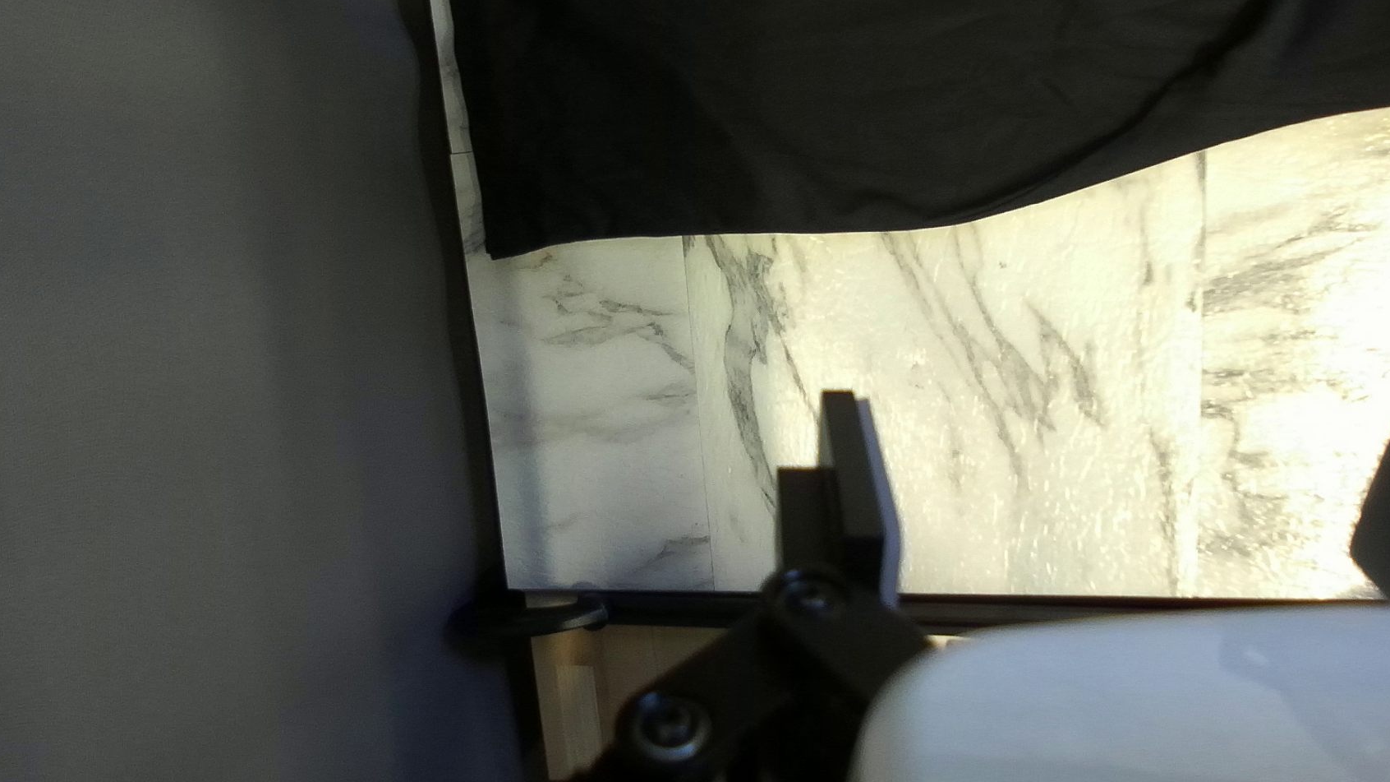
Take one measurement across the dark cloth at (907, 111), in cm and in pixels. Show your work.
True size ≈ 51.4 cm
Opposite edges: (469, 111), (1347, 111)
Apparent size = 1347 − 469 = 878 px
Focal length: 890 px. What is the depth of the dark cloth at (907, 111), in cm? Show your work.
Depth = focal length × true size / apparent size = 890 × 51.4 / 878 = 52.1 cm
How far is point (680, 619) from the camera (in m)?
0.614
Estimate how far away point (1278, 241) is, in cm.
49.2
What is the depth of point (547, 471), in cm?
62.5
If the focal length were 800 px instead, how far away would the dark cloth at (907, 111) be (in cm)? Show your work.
Depth = focal length × true size / apparent size = 800 × 51.4 / 878 = 46.8 cm
